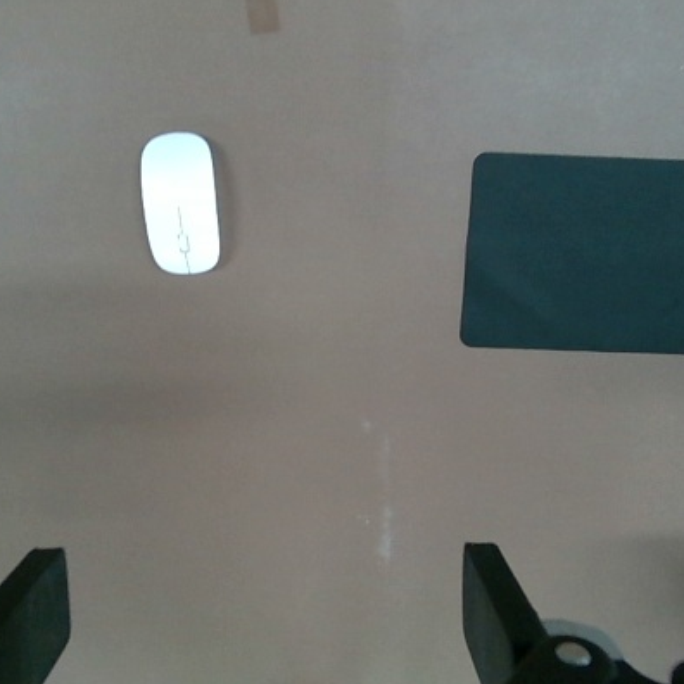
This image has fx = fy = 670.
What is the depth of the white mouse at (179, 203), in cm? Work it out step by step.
Real size ≈ 11.2 cm
Edge pixels: (173, 134), (186, 273)
Size in the image = √((186 − 173)² + (273 − 134)²) = 140 px
Depth = focal length × real size ÷ size in the image = 670 × 11.2 ÷ 140 = 53.6 cm
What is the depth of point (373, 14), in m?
0.509
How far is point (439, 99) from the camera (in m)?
0.524
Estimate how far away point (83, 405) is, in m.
0.591
